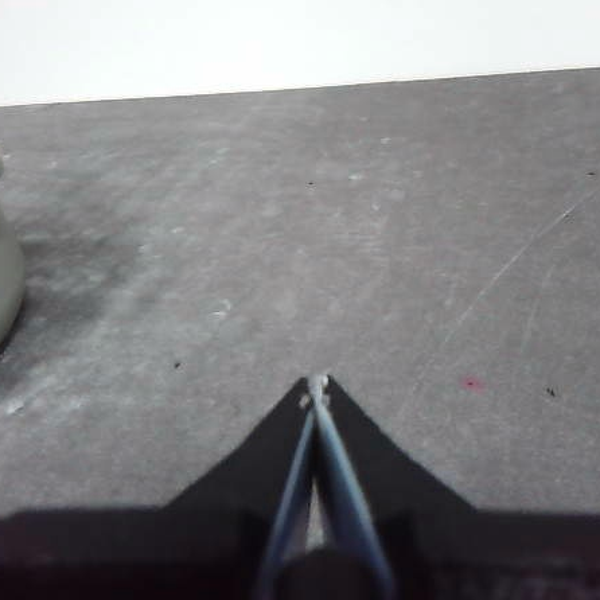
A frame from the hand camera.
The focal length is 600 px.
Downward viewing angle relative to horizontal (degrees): 35 degrees
